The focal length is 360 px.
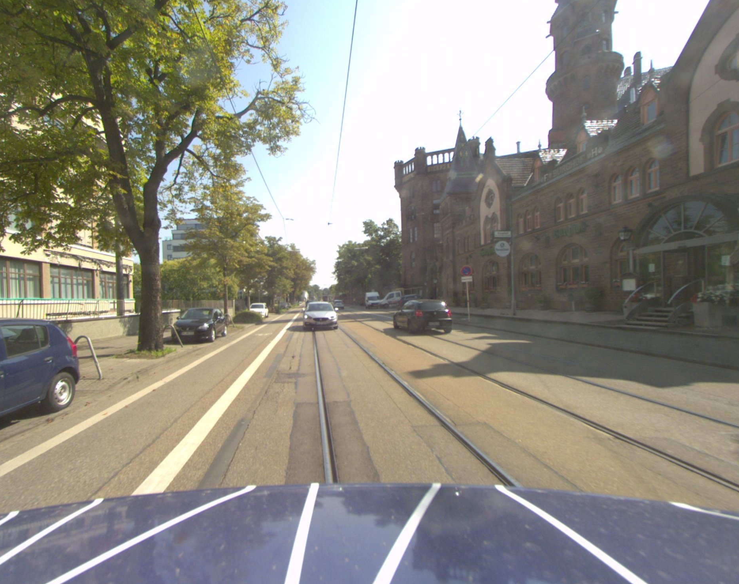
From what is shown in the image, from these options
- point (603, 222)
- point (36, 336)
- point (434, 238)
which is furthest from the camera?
point (434, 238)

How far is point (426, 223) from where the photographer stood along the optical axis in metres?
55.7

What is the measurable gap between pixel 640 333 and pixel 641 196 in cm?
817

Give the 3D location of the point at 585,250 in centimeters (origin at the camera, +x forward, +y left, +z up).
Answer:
(2233, -1171, 225)

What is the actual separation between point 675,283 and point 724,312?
4.10 metres

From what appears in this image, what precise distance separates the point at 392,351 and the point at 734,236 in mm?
10584

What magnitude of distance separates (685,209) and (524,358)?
9074mm

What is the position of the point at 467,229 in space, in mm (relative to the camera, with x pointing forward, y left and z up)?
(36465, -8883, 5894)

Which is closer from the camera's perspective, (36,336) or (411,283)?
(36,336)

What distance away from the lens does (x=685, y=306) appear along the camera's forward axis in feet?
50.5

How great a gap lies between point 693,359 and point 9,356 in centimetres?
1396

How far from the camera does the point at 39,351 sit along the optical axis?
4.67 m

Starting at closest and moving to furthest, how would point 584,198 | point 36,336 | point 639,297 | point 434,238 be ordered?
1. point 36,336
2. point 639,297
3. point 584,198
4. point 434,238

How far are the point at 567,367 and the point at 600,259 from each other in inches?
571

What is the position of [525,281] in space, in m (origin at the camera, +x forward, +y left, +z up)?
(27.98, -10.80, 0.69)

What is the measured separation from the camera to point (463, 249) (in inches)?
1476

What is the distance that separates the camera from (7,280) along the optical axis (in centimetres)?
2073

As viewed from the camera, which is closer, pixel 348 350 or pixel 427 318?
pixel 348 350

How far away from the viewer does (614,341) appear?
12.8 m

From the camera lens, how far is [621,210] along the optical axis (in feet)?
64.2

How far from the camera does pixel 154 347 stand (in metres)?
9.67

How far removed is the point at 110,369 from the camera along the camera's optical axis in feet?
26.8

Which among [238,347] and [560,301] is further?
[560,301]
